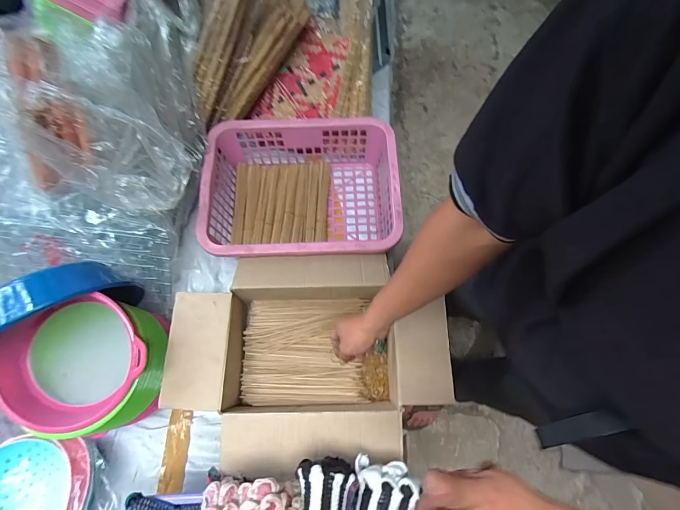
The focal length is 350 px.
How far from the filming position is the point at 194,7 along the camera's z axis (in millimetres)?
619

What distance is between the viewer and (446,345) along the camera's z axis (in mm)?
628

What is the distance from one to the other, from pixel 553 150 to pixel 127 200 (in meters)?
0.58

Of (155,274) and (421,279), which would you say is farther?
(155,274)

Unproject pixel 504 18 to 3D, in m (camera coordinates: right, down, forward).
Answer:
(0.749, -1.077, 1.583)

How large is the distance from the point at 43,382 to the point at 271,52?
700mm

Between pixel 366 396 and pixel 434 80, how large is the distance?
1368 millimetres

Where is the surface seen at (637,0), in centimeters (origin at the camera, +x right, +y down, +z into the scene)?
(13.5, -11.6, 15.8)

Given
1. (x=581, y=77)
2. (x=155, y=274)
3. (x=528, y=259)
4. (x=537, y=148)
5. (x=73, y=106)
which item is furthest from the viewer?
(x=155, y=274)

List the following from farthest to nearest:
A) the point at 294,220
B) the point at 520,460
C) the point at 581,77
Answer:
the point at 520,460, the point at 294,220, the point at 581,77

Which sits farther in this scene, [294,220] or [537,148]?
[294,220]

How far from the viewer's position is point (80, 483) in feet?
1.82

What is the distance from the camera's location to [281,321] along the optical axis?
71.0 cm

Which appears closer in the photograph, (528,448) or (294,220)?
(294,220)

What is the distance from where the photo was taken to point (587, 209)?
0.24 m

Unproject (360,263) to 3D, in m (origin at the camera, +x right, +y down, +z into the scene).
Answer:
(0.041, 0.016, 0.688)

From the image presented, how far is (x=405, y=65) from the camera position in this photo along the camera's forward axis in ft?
4.91

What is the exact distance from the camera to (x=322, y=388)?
0.69 meters

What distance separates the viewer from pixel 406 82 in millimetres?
1496

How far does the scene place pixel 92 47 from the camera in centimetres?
53.8

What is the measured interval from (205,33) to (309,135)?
27.4 centimetres

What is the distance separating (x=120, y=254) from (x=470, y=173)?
2.110 ft

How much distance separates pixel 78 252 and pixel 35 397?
25.6 centimetres
